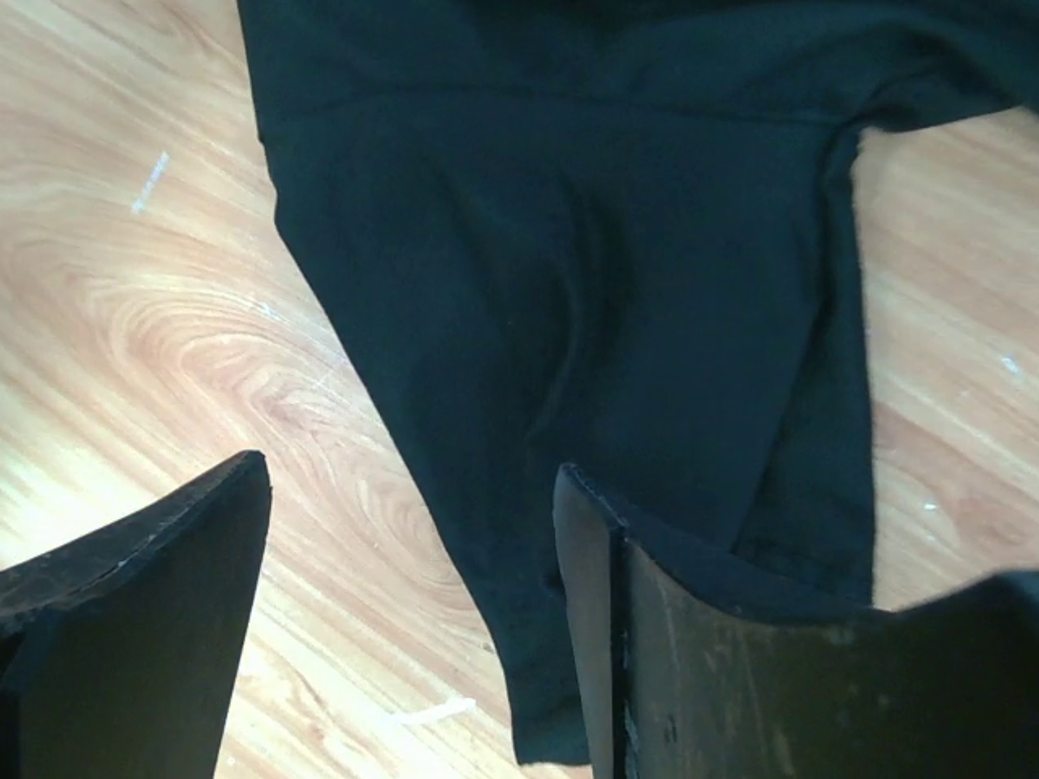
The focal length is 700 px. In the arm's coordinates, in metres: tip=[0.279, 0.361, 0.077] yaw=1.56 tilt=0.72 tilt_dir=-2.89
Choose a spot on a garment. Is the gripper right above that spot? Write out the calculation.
Garment: at (565, 218)
Going straight down, the gripper lands at: (461, 411)
Gap right in the image ≈ 0.028 m
Gap up in the image ≈ 0.053 m
Image right, in the arm's axes = (cos(yaw), sin(yaw)) = (cos(1.56), sin(1.56)) = (0.011, 1.000)
Image up, in the arm's axes = (-sin(yaw), cos(yaw)) = (-1.000, 0.011)
Move = gap right × image right + gap up × image up = 0.028 × (0.011, 1.000) + 0.053 × (-1.000, 0.011) = (-0.053, 0.029) m
New position = tip + move = (0.279, 0.361) + (-0.053, 0.029) = (0.226, 0.390) m
Distance to move = √((-0.053)² + 0.029²) = 0.060 m
Lined up (within 0.02 m)? 0.060 ≥ 0.02, so no
